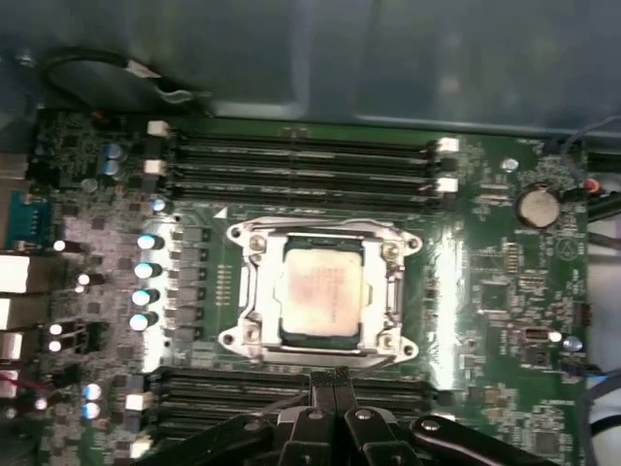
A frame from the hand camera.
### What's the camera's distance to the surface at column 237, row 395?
around 196mm

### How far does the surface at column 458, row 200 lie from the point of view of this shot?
around 208mm

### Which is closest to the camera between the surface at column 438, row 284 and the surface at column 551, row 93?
the surface at column 551, row 93

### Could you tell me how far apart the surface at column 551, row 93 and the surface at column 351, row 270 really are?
around 120mm

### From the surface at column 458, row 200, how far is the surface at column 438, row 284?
around 47mm

